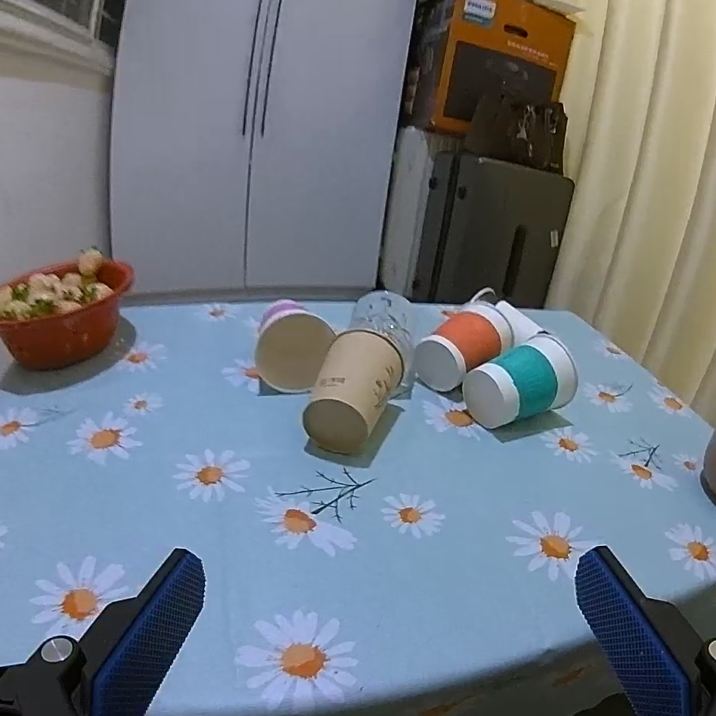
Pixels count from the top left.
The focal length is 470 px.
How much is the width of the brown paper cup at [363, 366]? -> 55 millimeters
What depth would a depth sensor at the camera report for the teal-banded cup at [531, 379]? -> 391 millimeters
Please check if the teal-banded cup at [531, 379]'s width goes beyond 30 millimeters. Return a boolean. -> True
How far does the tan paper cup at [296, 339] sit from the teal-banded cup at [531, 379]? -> 206 millimeters
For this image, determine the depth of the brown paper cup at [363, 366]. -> 354 millimeters
